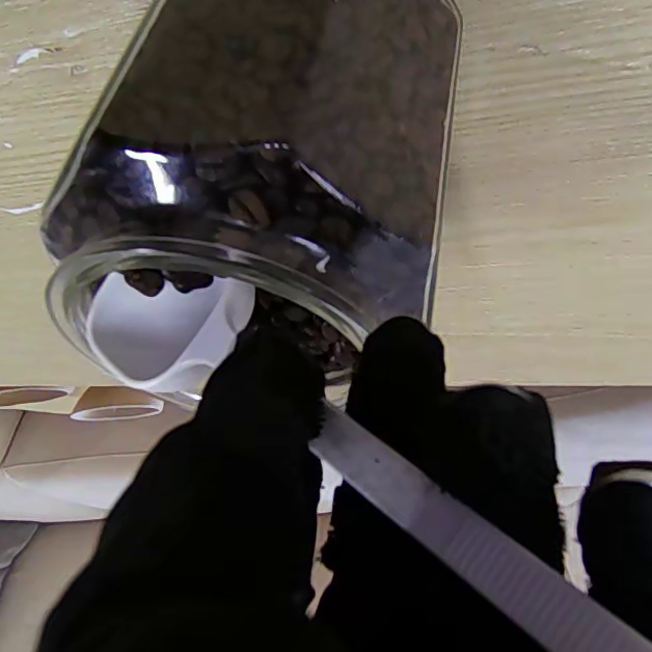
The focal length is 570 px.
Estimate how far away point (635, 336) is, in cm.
36.1
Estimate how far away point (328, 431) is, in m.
0.100
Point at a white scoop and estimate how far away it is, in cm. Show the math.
Pixel: (166, 334)
Endpoints: (168, 391), (172, 285)
Size in pixels = √((172 − 168)² + (391 − 285)²) = 106 px
True size ≈ 2.5 cm
Distance from the camera = focal length × true size / size in pixels = 570 × 2.5 / 106 = 13.4 cm
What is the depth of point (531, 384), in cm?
43.6
